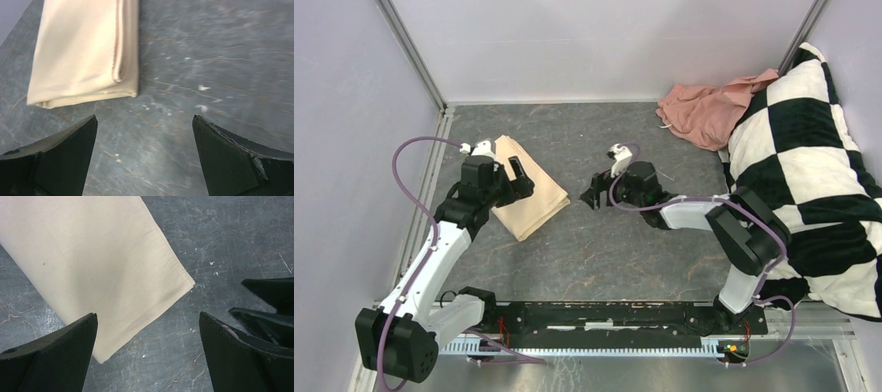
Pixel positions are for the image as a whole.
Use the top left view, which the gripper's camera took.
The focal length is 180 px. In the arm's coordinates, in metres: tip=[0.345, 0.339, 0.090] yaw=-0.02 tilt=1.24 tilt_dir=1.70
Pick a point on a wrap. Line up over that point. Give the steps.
Wrap: at (84, 53)
Spot straight below the gripper: (169, 130)
Gap right in the picture ≈ -0.106 m
Gap up in the picture ≈ 0.108 m
Picture right, in the arm's axes = (cos(yaw), sin(yaw)) = (cos(-0.02), sin(-0.02)) = (1.000, -0.020)
Picture up, in the arm's axes = (-sin(yaw), cos(yaw)) = (0.020, 1.000)
Move = gap right * picture right + gap up * picture up = -0.106 * (1.000, -0.020) + 0.108 * (0.020, 1.000) = (-0.104, 0.110) m
Goal = tip + move = (0.345, 0.339) + (-0.104, 0.110) = (0.241, 0.449) m
Length of the move = sqrt((-0.104)^2 + 0.110^2) = 0.151 m
Lined up to begin with (within 0.02 m)? 0.151 >= 0.02, so no
